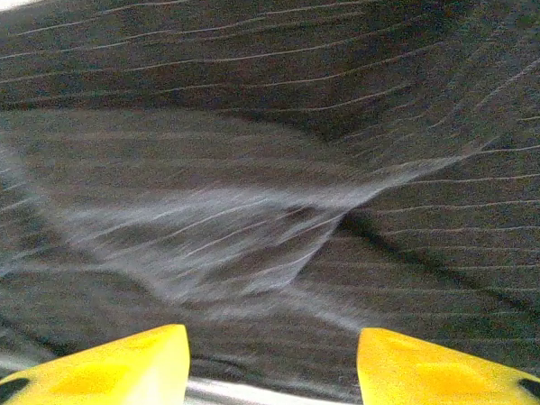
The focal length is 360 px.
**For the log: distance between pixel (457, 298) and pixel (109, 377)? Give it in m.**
Somewhere around 0.161 m.

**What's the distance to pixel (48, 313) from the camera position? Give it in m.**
It's roughly 0.307 m from the lens.

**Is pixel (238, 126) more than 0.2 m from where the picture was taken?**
no

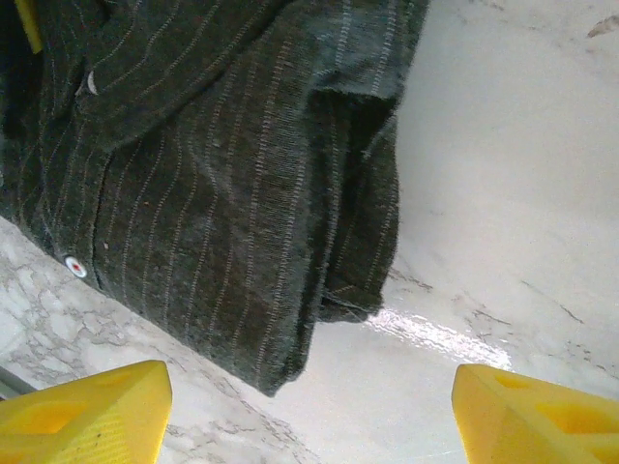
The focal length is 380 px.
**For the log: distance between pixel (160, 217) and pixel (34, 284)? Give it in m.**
Somewhere around 0.218 m.

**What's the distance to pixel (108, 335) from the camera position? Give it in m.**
It's roughly 0.263 m from the lens.

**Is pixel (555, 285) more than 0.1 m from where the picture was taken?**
yes

